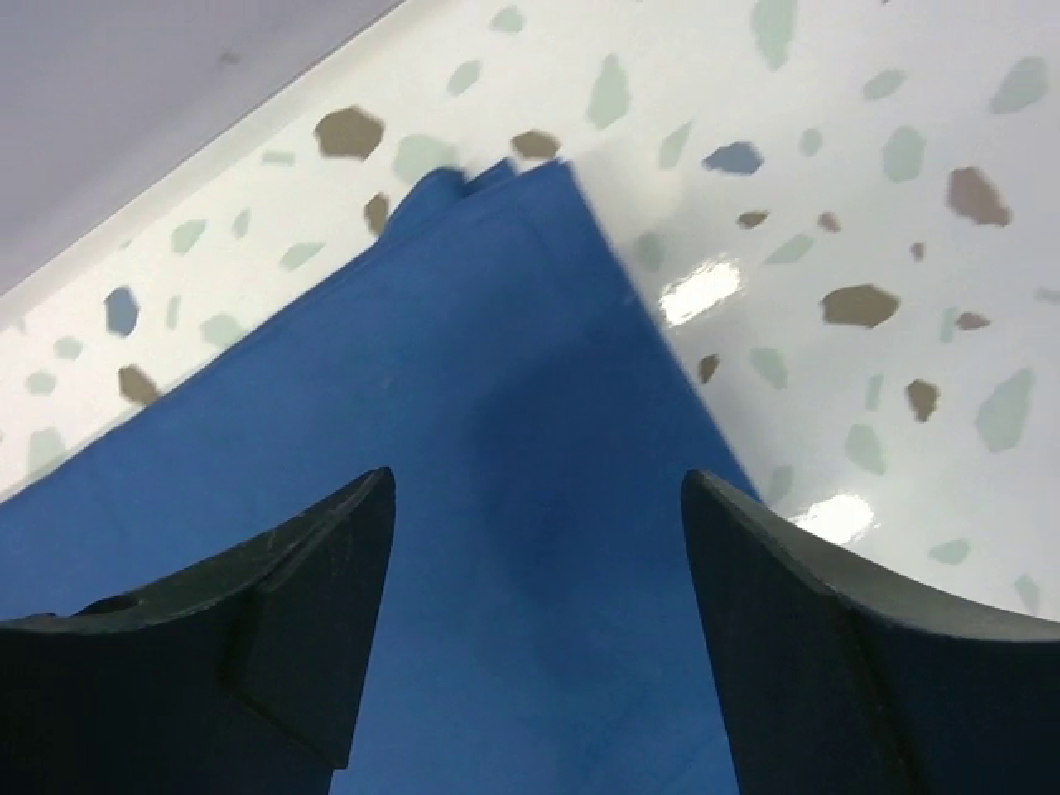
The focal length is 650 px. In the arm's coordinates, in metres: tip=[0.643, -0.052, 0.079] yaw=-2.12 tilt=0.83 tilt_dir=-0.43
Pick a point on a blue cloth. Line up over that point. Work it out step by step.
Blue cloth: at (484, 356)
Going straight down, the gripper lands at: (556, 462)
Gap right in the picture ≈ -0.020 m
Gap up in the picture ≈ 0.031 m
Picture right, in the arm's axes = (cos(yaw), sin(yaw)) = (cos(-2.12), sin(-2.12)) = (-0.522, -0.853)
Picture up, in the arm's axes = (-sin(yaw), cos(yaw)) = (0.853, -0.522)
Move = gap right × picture right + gap up × picture up = -0.020 × (-0.522, -0.853) + 0.031 × (0.853, -0.522) = (0.037, 0.001) m
Goal = tip + move = (0.643, -0.052) + (0.037, 0.001) = (0.680, -0.051) m
Distance to move = √(0.037² + 0.001²) = 0.037 m
Already lined up (within 0.02 m)? 0.037 ≥ 0.02, so no
